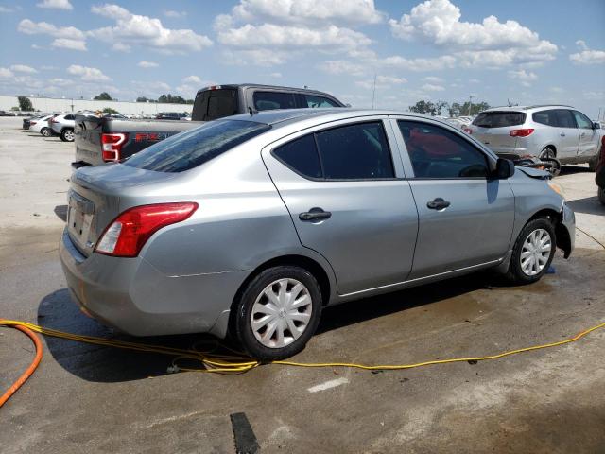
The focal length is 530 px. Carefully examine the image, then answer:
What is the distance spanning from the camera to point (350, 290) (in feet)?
12.8

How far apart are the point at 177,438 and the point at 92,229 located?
137 cm

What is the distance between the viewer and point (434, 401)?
10.5 feet

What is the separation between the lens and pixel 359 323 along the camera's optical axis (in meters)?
4.39

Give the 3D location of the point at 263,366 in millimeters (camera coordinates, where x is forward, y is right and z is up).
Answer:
(3611, -268, -952)

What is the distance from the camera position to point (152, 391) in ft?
10.7

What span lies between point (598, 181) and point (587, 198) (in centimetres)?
135

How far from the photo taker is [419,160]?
13.8ft

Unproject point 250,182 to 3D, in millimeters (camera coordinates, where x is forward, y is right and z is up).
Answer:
(3393, -331, 288)

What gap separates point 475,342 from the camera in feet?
13.2

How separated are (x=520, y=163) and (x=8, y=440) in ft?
20.4

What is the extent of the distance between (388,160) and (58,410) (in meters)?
2.78

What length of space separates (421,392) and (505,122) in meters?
10.8

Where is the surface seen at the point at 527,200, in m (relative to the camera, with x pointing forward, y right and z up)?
(4.92, 2.10, 0.25)

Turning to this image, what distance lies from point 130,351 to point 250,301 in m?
1.08

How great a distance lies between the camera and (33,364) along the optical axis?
351cm

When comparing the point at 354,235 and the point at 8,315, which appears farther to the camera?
the point at 8,315

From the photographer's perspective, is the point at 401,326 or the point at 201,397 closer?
the point at 201,397

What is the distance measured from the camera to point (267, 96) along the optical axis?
8305 mm

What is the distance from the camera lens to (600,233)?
7.54 m

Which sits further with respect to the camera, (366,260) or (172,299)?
(366,260)

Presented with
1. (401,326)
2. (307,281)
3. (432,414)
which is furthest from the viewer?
(401,326)

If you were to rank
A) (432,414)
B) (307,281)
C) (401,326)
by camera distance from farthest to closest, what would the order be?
(401,326) > (307,281) > (432,414)
